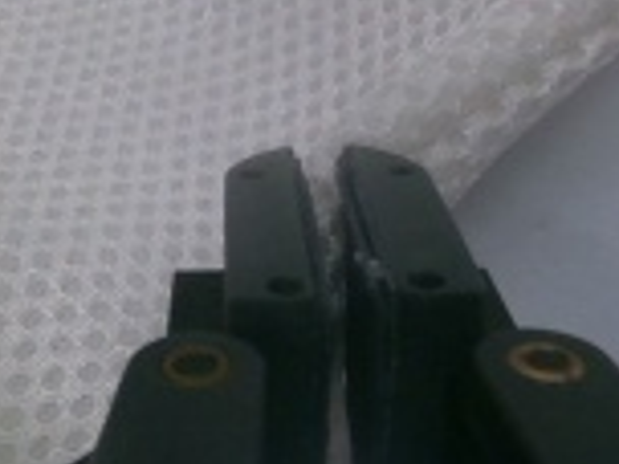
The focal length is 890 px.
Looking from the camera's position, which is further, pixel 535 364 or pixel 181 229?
pixel 181 229

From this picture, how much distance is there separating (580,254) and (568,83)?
0.024 meters

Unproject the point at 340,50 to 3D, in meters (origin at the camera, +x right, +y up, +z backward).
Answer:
(0.004, 0.025, -0.123)

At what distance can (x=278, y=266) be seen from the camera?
0.079 metres

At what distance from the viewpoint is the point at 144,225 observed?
10.7 centimetres

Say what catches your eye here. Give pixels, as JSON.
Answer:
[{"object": "mesh", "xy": [54, 50]}]

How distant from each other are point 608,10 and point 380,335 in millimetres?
66

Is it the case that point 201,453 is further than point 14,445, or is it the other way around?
point 14,445

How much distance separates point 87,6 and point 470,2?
5.9cm

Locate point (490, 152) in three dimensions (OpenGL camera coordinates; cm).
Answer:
(2.2, 1.0, -11.3)

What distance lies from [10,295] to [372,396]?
45 millimetres

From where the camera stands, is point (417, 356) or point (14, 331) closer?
point (417, 356)

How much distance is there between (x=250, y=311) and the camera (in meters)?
0.075

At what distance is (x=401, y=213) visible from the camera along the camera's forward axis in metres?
0.086

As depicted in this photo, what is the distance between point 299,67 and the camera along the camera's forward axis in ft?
0.403

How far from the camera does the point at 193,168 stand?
113 mm

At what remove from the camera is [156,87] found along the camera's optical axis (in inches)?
4.87

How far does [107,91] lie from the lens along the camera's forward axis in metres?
0.124
